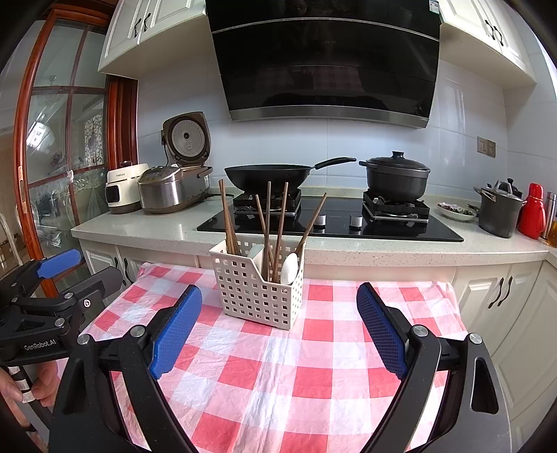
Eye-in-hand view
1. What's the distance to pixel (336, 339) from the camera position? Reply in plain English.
Approximately 13.3 inches.
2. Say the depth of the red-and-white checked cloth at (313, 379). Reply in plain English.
The red-and-white checked cloth at (313, 379) sits about 10.3 inches away.
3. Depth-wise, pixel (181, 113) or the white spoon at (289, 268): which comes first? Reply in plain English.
The closer one is the white spoon at (289, 268).
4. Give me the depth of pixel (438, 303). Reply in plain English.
Maybe 14.9 inches.
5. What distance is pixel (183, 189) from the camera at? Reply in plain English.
31.5 inches from the camera.
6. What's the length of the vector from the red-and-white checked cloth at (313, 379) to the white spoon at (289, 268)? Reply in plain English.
About 7.1 inches apart.
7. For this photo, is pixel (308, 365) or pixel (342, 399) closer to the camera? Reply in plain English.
I'd say pixel (342, 399).
